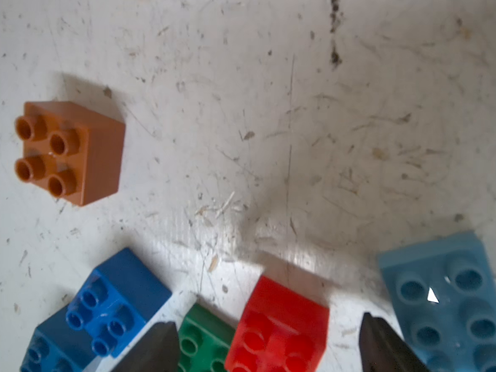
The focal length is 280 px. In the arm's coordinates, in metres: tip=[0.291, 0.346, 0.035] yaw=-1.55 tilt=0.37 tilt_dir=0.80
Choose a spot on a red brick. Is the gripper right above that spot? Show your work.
Red brick: at (280, 352)
Going straight down, the gripper lands at: (272, 317)
Error right in the image ~ 0.004 m
Error up in the image ~ -0.012 m
Image right, in the arm's axes = (cos(yaw), sin(yaw)) = (cos(-1.55), sin(-1.55)) = (0.021, -1.000)
Image up, in the arm's axes = (-sin(yaw), cos(yaw)) = (1.000, 0.021)
Move = error right * image right + error up * image up = 0.004 * (0.021, -1.000) + (-0.012) * (1.000, 0.021) = (-0.012, -0.004) m
Target = tip + move = (0.291, 0.346) + (-0.012, -0.004) = (0.279, 0.342) m
Distance to move = sqrt((-0.012)**2 + (-0.004)**2) = 0.013 m
Lined up (within 0.02 m)? 0.013 < 0.02, so yes
